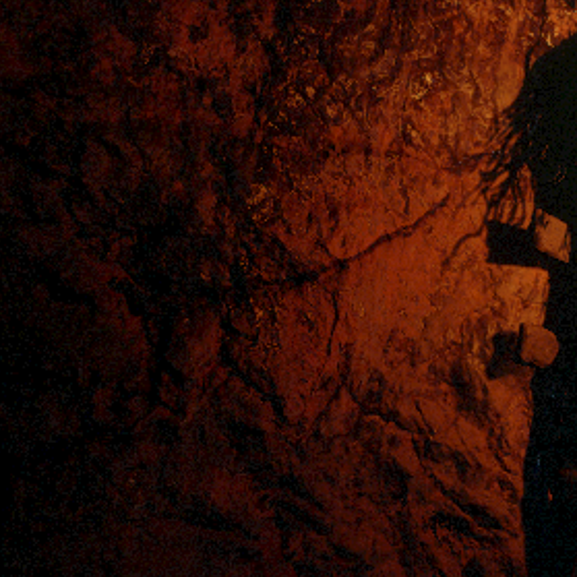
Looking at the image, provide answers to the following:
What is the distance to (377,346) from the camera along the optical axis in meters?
3.56

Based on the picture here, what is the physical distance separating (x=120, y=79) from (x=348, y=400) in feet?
6.07

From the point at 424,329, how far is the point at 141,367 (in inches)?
65.7

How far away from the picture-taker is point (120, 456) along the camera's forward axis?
285 centimetres

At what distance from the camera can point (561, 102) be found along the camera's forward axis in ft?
13.9

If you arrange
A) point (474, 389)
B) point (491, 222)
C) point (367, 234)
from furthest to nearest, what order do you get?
point (491, 222)
point (474, 389)
point (367, 234)

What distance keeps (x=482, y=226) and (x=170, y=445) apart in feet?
7.61

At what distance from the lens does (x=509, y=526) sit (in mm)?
3766

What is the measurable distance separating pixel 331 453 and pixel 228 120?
177cm

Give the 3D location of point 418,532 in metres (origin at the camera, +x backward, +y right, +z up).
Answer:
(-3.77, 0.78, -1.46)

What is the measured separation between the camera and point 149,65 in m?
3.02

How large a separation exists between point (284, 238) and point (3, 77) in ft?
4.18

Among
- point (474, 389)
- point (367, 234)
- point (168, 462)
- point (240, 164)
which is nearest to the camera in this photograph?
point (168, 462)

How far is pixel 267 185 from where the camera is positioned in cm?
324

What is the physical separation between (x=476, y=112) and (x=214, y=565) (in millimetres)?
2974

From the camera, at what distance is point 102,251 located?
9.45ft

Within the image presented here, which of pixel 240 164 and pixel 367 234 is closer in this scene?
pixel 240 164

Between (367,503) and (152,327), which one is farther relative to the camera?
(367,503)

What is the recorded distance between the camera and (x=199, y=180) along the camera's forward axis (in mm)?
3098

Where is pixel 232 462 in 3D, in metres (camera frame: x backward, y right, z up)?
(-3.18, -0.25, -0.83)

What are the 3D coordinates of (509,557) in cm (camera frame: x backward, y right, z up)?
(-371, 133, -162)

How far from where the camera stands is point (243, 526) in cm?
329
